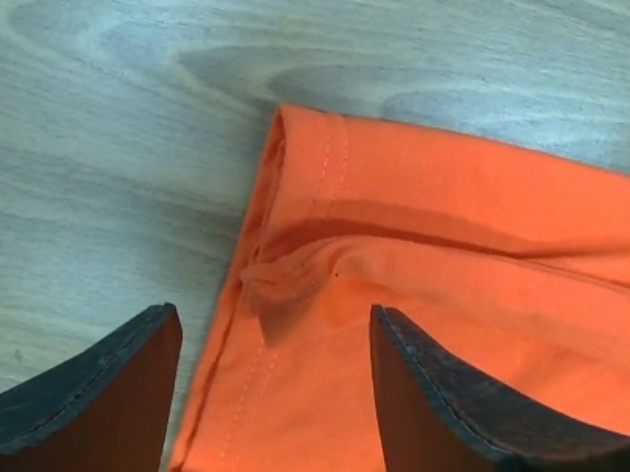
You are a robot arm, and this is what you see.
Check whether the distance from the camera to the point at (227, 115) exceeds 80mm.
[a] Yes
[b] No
[a]
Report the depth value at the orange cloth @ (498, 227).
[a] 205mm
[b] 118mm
[a]
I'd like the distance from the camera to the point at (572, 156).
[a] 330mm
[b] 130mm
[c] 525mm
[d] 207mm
[d]
